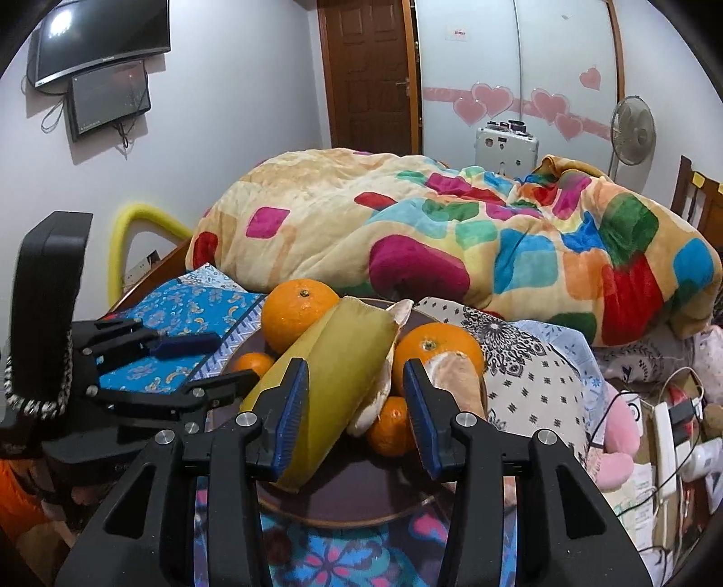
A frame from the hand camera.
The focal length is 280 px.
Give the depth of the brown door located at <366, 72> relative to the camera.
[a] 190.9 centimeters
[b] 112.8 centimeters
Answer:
a
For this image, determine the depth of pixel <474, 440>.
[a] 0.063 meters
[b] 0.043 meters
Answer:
a
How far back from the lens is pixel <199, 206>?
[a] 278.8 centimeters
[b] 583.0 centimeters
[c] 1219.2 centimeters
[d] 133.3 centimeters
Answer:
d
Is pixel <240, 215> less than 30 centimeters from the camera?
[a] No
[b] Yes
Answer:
a
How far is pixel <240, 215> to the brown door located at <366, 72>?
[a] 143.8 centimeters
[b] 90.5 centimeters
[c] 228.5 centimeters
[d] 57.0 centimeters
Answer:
c
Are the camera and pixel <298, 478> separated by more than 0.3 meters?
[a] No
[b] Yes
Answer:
a
